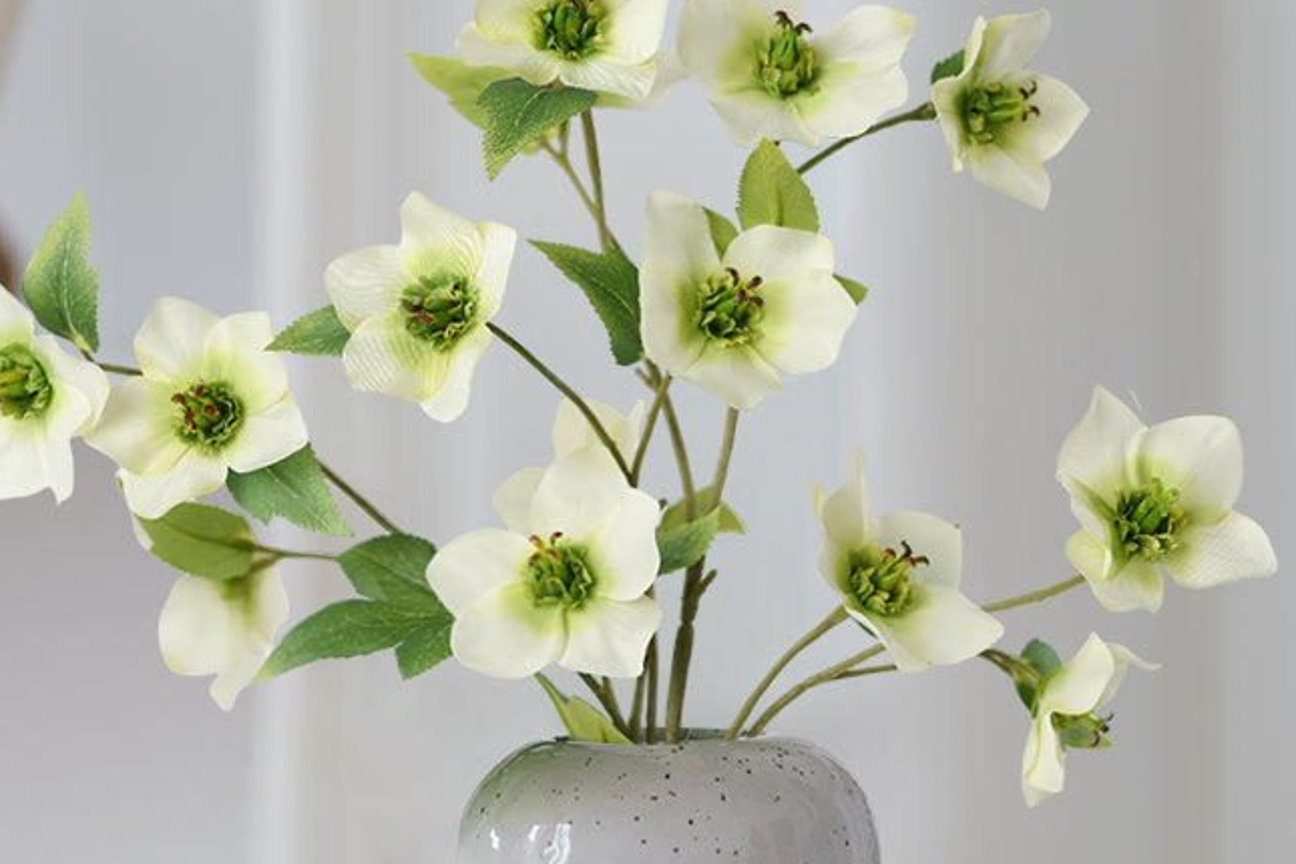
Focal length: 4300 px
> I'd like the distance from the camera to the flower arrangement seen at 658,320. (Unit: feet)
Approx. 4.2 ft
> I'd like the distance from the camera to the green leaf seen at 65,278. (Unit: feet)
Approx. 4.3 ft
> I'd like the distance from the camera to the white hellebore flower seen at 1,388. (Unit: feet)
Approx. 4.3 ft
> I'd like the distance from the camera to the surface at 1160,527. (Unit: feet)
Approx. 4.4 ft
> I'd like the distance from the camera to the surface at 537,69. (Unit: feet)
Approx. 4.3 ft
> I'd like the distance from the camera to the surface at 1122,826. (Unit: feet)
Approx. 5.6 ft
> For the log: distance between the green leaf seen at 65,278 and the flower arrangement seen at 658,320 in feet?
Approx. 0.6 ft
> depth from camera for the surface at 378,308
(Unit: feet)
Approx. 4.2 ft
